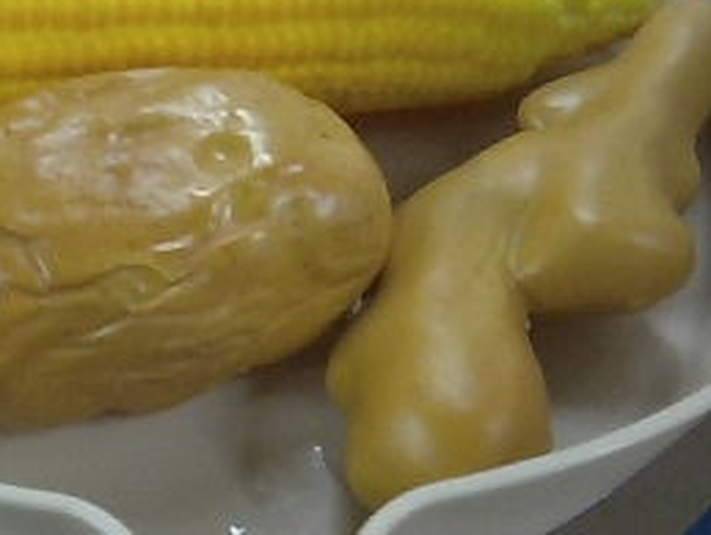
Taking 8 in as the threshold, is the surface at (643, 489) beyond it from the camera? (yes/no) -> yes
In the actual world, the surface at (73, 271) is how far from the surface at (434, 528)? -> around 6.9 cm
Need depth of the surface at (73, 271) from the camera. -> around 19.3 cm
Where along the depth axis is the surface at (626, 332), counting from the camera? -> around 23.7 cm
